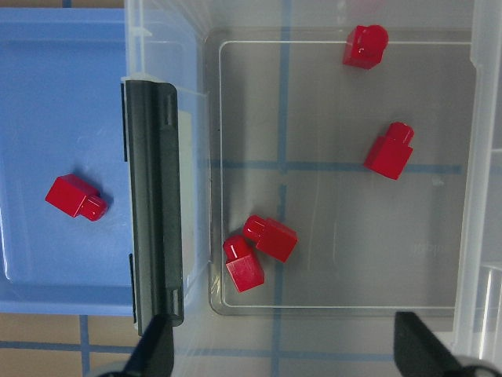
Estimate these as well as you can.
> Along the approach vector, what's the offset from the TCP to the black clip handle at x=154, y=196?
about 9.4 centimeters
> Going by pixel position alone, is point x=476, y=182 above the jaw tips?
yes
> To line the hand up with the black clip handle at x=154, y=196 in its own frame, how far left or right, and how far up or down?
left: 8.0 centimeters, then up: 4.2 centimeters
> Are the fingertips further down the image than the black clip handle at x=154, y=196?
yes
